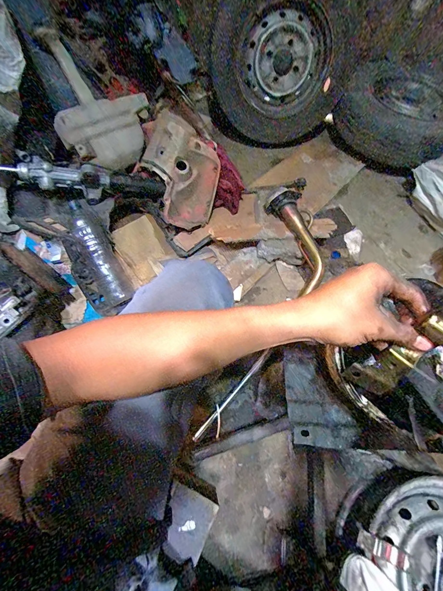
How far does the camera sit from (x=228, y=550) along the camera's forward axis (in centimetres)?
62.0

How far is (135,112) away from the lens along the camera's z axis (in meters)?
0.903

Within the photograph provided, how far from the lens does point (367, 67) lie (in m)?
1.129

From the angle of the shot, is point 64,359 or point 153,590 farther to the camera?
point 153,590

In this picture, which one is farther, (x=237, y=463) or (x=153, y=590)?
(x=237, y=463)

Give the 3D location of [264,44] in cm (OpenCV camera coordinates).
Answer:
(16.1, -93.8, 103.9)

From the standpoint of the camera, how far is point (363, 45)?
1.094m

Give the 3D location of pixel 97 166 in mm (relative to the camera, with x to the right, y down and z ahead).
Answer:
(-371, -385, 831)

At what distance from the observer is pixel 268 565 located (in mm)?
593

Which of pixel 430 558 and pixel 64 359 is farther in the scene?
pixel 430 558

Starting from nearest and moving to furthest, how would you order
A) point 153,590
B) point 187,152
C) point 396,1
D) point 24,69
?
point 153,590, point 24,69, point 187,152, point 396,1

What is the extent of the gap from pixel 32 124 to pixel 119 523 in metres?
0.977

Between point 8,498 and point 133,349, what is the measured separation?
0.691ft

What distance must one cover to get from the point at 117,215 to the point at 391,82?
4.030ft

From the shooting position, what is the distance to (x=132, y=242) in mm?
865

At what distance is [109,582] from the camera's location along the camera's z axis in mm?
321

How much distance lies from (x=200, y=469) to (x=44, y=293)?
0.573 metres

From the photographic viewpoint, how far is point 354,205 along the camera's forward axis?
3.701 ft

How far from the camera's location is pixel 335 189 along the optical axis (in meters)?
1.157

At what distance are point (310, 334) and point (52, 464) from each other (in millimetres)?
333

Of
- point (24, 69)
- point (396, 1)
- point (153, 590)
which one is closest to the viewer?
point (153, 590)

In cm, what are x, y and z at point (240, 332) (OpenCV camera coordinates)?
(1.8, 3.6, 27.2)

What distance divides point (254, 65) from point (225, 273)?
0.839 meters
